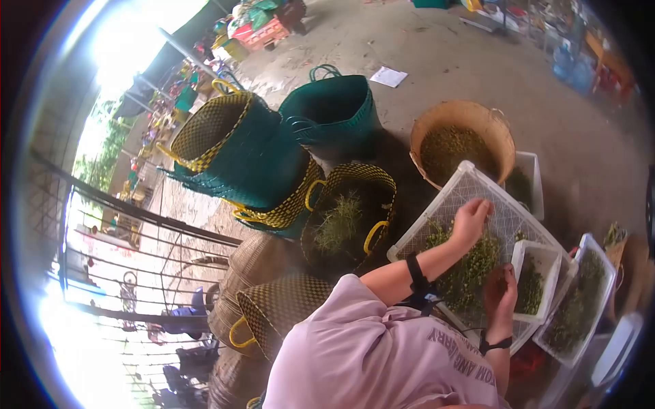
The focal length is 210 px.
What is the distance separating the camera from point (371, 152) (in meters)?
1.750

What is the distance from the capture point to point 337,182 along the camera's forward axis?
1.432m

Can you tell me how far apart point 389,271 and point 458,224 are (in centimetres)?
16.5

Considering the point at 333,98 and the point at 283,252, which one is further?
the point at 283,252

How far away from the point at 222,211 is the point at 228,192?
204.0 cm

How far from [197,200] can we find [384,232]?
365.6 centimetres

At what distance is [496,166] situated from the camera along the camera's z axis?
3.580 feet

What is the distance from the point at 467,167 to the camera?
34.43 inches

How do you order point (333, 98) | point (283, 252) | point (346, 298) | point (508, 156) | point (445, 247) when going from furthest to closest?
1. point (283, 252)
2. point (333, 98)
3. point (508, 156)
4. point (445, 247)
5. point (346, 298)

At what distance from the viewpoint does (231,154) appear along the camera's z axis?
730 millimetres

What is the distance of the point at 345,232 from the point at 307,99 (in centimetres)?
104.0

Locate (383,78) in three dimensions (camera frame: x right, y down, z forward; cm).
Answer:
(43.2, -148.7, 195.6)

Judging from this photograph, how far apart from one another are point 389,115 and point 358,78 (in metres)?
0.613

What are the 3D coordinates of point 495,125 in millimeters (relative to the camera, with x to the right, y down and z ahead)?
(912, -529, 946)

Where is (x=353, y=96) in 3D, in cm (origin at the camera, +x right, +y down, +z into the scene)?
(5.6, -74.3, 119.0)

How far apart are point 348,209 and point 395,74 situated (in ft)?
5.746

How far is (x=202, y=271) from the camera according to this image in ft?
8.502

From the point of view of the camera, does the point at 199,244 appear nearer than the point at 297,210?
No

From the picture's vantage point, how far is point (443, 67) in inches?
67.65

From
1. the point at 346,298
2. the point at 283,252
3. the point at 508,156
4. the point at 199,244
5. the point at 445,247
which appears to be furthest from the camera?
the point at 199,244

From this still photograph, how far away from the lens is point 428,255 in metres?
0.371

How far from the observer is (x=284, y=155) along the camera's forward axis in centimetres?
104.4

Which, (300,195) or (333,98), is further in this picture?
(333,98)
